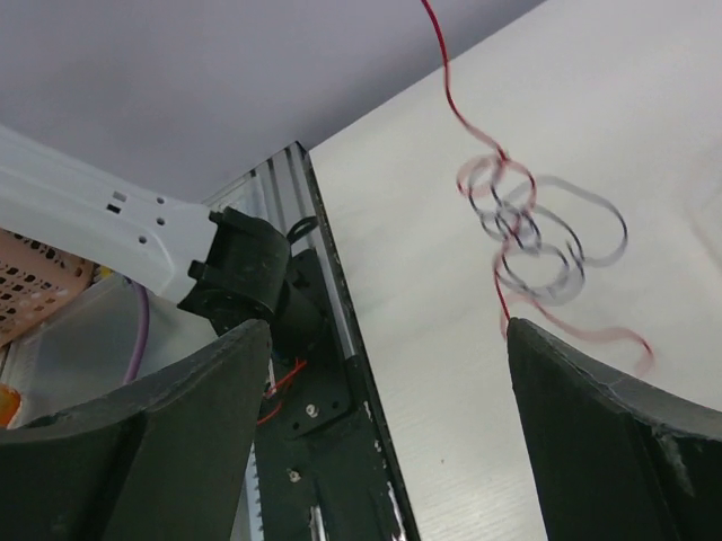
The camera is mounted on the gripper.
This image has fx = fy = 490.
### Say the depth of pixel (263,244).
approximately 38.1 cm

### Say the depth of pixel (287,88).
approximately 63.0 cm

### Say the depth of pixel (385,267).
approximately 47.8 cm

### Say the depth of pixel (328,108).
approximately 66.1 cm

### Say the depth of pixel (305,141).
approximately 68.9 cm

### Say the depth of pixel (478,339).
approximately 38.6 cm

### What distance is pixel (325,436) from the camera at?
approximately 40.6 cm

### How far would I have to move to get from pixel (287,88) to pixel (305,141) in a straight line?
approximately 8.0 cm

